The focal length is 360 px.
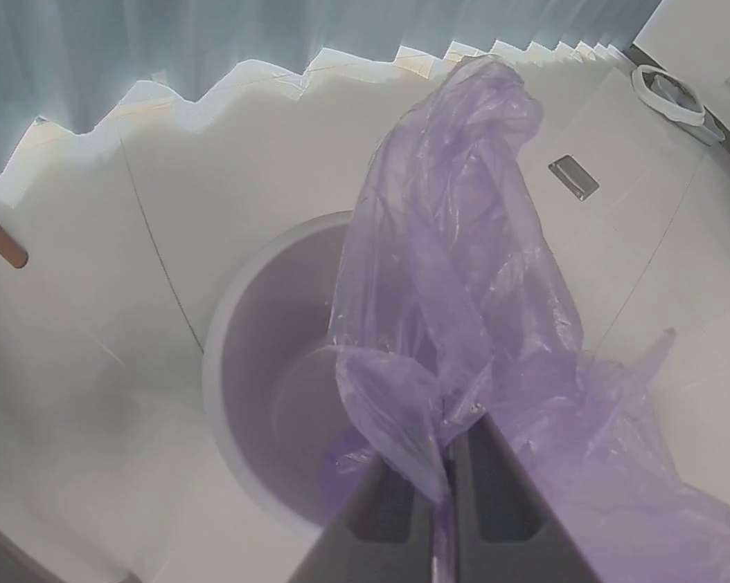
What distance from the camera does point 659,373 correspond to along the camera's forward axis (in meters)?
0.544

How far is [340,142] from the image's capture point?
2.074ft

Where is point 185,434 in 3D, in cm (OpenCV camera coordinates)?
(-20.5, 16.6, 39.5)

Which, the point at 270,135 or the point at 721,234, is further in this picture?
the point at 721,234

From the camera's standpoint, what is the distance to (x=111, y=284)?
0.443 m

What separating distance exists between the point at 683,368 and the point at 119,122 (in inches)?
46.53

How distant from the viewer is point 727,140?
117.6cm

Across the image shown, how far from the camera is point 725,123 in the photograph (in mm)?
1148

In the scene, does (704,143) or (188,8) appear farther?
(704,143)

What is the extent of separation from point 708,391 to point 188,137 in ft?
3.724

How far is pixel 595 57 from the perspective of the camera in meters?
1.220

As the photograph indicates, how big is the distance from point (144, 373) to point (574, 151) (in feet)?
3.311

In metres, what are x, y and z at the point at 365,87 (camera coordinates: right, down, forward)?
(-0.012, -0.451, 0.723)

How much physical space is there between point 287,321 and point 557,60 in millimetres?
1395

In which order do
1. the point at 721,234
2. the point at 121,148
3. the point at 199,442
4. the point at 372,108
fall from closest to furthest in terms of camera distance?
1. the point at 199,442
2. the point at 121,148
3. the point at 372,108
4. the point at 721,234

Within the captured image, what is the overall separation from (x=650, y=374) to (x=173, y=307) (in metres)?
0.760

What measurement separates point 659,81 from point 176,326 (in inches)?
79.81

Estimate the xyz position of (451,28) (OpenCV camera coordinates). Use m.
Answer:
(0.198, -0.651, 0.722)

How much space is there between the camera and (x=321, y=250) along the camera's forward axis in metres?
0.284

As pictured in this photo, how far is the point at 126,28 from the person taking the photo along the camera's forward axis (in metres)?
0.440

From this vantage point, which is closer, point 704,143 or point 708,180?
point 708,180

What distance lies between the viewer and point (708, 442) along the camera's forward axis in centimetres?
49.7

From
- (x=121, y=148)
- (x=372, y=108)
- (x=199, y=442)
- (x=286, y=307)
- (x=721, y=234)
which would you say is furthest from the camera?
(x=721, y=234)
